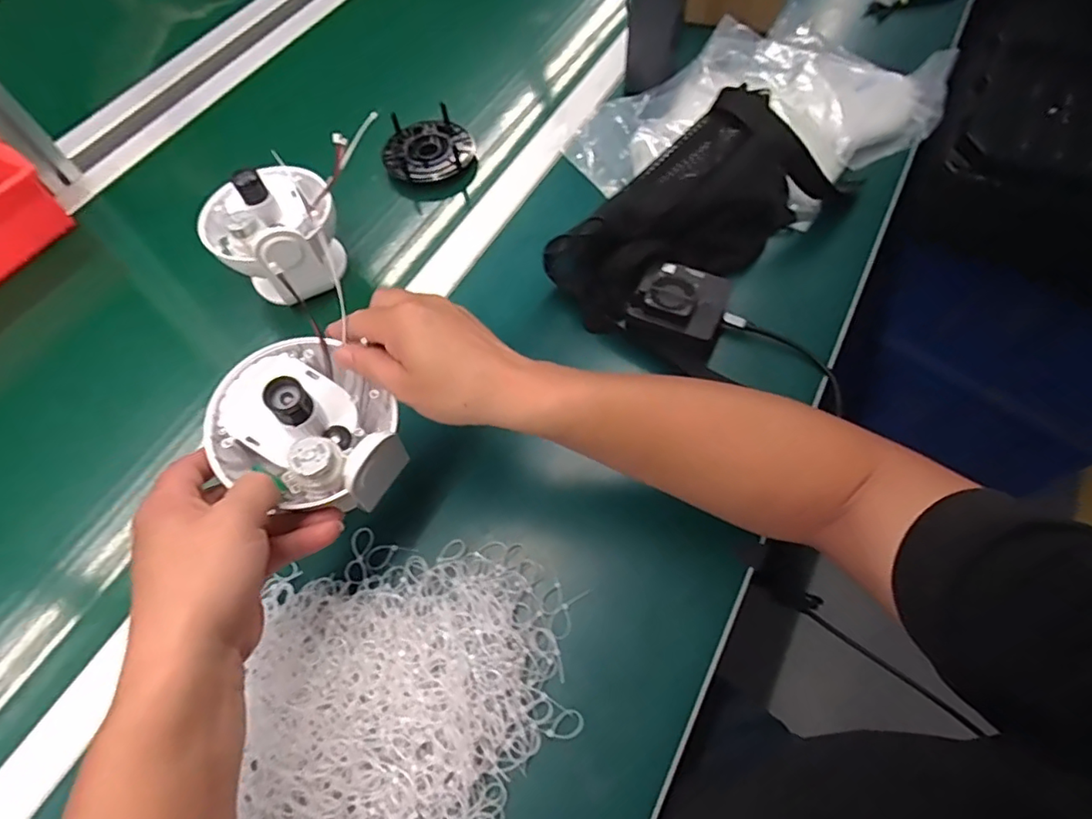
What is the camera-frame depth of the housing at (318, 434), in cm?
37.4
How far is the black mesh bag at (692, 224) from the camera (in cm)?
53.2
